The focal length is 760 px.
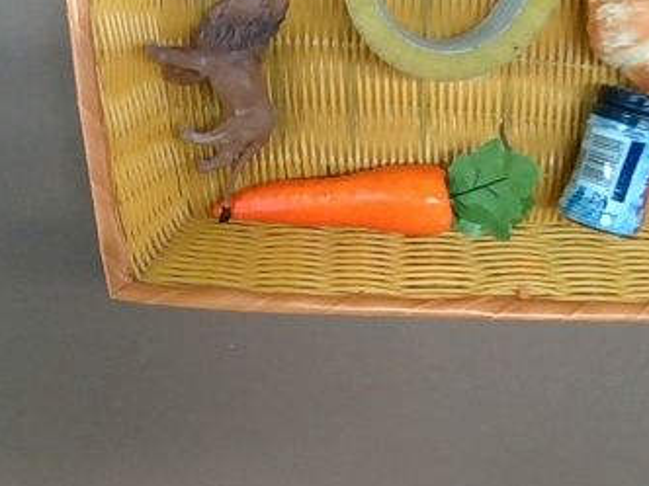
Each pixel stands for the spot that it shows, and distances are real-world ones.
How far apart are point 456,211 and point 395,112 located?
2.75 inches

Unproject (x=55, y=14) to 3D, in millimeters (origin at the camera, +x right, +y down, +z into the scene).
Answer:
(-154, -131, 435)

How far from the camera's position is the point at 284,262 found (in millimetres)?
445

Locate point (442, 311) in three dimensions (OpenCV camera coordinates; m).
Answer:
(0.067, 0.039, 0.428)

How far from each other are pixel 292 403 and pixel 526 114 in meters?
0.239

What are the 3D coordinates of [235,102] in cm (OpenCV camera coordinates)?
(-4.9, -7.8, 42.2)

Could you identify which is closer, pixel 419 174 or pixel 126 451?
pixel 419 174

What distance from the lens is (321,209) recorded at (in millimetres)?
448

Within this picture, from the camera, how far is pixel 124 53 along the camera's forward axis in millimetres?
408

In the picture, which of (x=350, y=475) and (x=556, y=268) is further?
(x=350, y=475)

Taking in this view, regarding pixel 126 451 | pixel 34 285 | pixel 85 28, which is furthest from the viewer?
pixel 126 451

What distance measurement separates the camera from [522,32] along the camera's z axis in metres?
0.392

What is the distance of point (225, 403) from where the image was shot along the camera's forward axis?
0.506 m

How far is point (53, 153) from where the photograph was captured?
18.05 inches

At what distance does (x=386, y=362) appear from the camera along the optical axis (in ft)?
1.627

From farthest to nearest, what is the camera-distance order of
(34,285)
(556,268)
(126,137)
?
(34,285)
(556,268)
(126,137)

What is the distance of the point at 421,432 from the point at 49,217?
280 millimetres

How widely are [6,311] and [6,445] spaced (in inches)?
3.99

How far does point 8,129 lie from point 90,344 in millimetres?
146

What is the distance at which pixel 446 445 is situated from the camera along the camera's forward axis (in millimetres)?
514

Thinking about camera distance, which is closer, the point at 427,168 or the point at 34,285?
the point at 427,168

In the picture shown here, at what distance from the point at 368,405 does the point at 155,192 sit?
7.81 inches

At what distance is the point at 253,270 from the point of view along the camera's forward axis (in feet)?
1.449
